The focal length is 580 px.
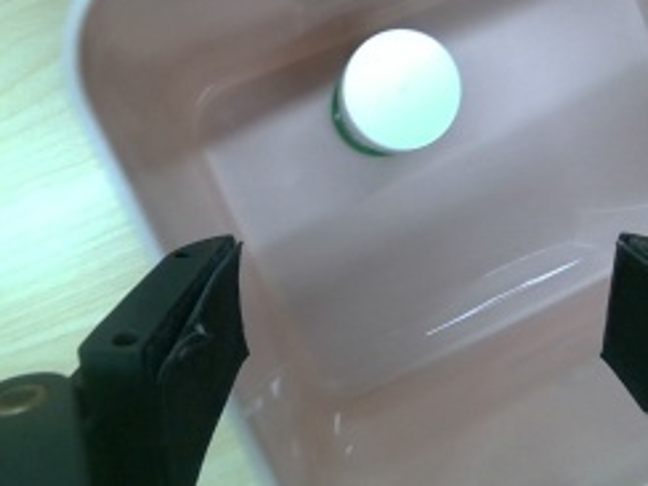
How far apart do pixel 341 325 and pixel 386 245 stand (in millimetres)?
40

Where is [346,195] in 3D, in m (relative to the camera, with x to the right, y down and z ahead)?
(0.010, -0.020, 0.246)

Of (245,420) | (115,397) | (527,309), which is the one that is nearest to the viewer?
(115,397)

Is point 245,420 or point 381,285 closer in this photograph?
point 245,420

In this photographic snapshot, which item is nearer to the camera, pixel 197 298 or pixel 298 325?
pixel 197 298

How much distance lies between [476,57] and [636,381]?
0.186m

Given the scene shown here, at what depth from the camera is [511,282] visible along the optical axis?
0.839 feet

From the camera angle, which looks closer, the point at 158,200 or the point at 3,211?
the point at 158,200

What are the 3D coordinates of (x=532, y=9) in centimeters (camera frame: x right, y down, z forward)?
(9.1, -10.2, 24.4)

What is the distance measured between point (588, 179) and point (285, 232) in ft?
0.455

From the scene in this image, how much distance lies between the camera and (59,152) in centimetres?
23.6

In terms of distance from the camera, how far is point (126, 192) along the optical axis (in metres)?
0.116

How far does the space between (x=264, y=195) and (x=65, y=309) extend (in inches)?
3.64

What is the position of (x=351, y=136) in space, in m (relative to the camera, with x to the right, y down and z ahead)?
(0.011, -0.041, 0.224)

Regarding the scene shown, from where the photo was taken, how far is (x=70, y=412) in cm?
6.5

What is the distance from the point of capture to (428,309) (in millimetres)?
254

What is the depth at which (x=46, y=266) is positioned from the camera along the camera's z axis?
0.240 meters

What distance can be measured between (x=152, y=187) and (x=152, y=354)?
69mm

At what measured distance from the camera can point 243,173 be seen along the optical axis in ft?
0.792

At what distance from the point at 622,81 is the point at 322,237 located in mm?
153

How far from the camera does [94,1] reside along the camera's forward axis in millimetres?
110

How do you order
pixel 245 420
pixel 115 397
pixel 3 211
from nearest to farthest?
pixel 115 397 → pixel 245 420 → pixel 3 211

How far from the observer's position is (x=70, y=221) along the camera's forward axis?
23.9 centimetres
